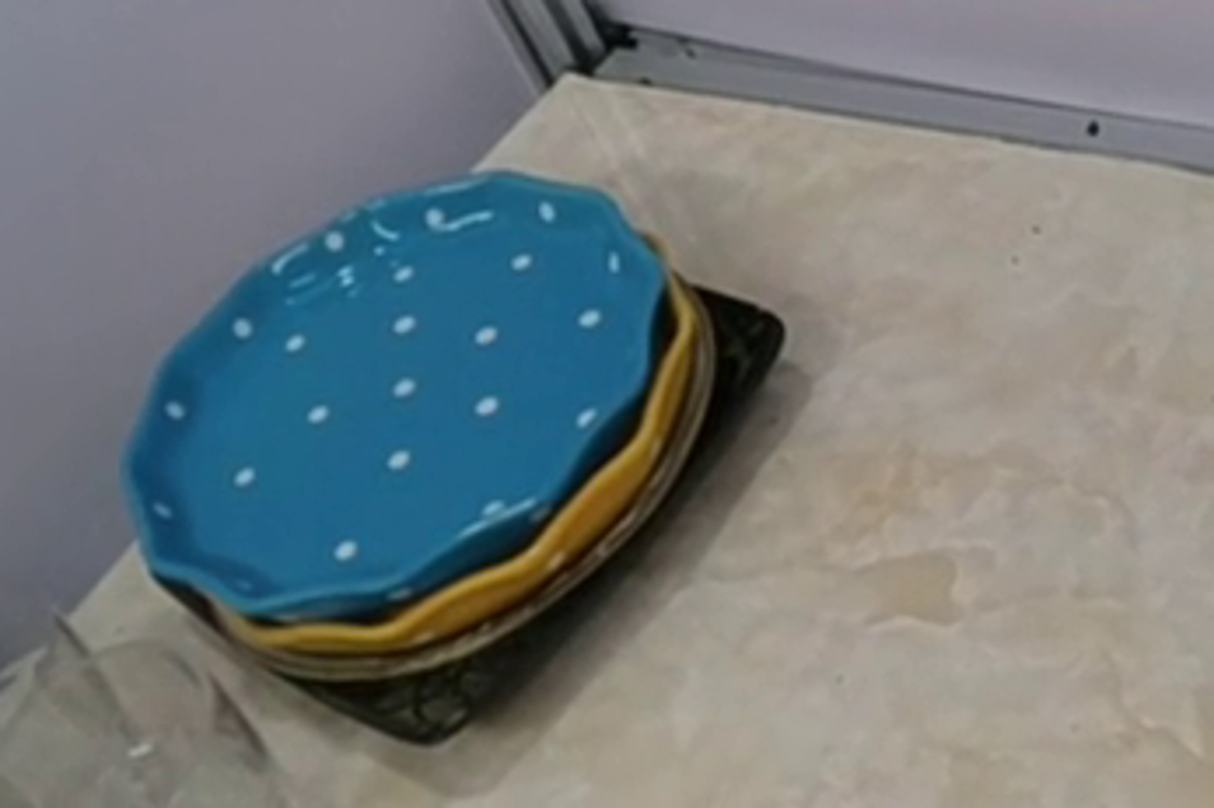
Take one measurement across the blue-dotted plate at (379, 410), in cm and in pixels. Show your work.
Physical size ≈ 19.6 cm
Opposite edges: (144, 548), (653, 254)
Apparent size = √((653 − 144)² + (548 − 254)²) = 588 px
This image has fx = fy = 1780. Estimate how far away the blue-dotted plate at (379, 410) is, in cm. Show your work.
Depth = focal length × physical size / apparent size = 1780 × 19.6 / 588 = 59.3 cm
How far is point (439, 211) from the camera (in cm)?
65.2
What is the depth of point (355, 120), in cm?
78.9
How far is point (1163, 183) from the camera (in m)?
0.62
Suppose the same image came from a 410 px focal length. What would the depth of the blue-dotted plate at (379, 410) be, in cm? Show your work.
Depth = focal length × physical size / apparent size = 410 × 19.6 / 588 = 13.7 cm
